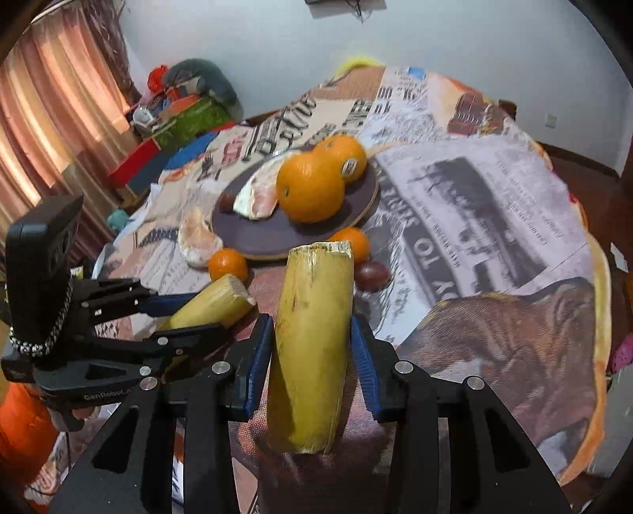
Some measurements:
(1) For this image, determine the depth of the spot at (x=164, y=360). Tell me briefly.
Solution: Roughly 11.8 cm.
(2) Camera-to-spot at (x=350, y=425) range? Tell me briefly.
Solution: Estimated at 11.6 cm.
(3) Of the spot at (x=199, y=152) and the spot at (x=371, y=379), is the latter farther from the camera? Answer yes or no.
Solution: No
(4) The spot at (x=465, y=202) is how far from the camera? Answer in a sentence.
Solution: It's 20.7 cm away.
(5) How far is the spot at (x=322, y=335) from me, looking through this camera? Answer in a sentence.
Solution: The camera is 10.2 cm from the spot at (x=322, y=335).
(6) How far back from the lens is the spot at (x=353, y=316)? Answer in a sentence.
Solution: It's 11.5 cm away.
